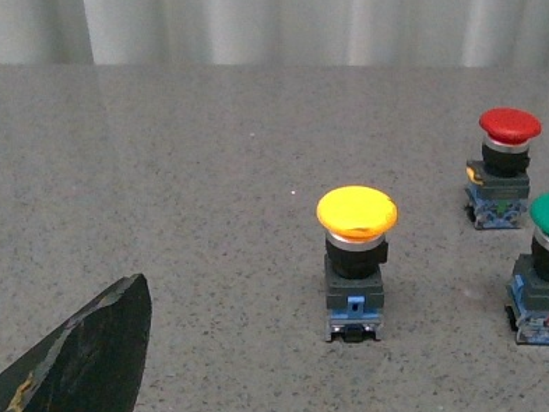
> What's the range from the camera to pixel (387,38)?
~25.4 inches
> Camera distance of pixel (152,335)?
~11.9 inches
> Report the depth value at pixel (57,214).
~16.0 inches
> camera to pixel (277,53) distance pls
~26.6 inches
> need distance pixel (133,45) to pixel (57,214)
~13.3 inches
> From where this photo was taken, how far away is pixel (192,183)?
~17.1 inches
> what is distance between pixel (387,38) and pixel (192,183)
~13.4 inches
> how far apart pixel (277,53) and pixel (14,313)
~17.9 inches
